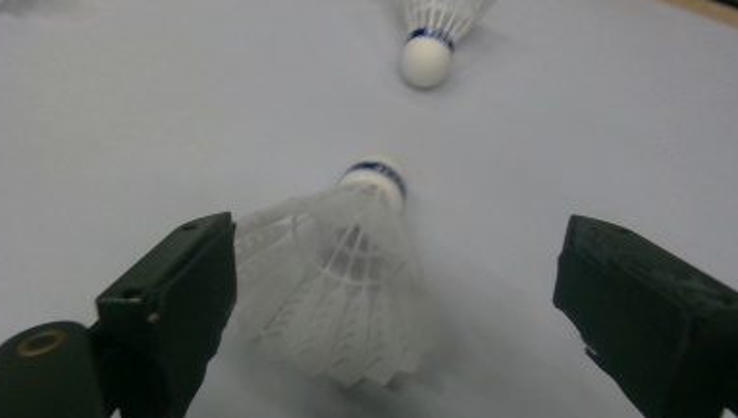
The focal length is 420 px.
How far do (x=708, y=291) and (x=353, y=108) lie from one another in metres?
0.179

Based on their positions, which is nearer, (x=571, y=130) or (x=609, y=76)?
(x=571, y=130)

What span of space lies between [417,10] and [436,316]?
0.157 m

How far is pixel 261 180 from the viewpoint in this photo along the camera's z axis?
0.608ft

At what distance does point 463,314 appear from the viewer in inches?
6.44

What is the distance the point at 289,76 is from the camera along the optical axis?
22.7cm

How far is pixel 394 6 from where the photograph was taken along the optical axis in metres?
0.282

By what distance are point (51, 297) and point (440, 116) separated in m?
0.190

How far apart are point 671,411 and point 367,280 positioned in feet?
0.328

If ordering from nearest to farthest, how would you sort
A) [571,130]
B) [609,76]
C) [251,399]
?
1. [251,399]
2. [571,130]
3. [609,76]

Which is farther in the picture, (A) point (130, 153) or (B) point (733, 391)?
(A) point (130, 153)

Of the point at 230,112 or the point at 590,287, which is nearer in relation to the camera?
the point at 590,287

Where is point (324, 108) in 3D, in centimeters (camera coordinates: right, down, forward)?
(-2.3, -5.2, 21.7)

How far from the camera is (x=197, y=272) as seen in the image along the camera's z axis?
75mm

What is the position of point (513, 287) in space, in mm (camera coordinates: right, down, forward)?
(59, 33, 174)

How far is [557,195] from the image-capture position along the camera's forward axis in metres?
0.207

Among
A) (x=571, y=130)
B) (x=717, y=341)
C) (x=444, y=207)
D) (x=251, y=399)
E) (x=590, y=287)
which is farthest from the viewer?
(x=571, y=130)

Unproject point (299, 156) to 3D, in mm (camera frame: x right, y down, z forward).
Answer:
(-33, -24, 196)

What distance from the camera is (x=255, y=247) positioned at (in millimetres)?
153

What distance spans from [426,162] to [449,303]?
73 mm

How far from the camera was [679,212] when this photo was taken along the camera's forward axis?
0.696ft

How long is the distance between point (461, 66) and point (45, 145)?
0.721 feet

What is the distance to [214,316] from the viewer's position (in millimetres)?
82
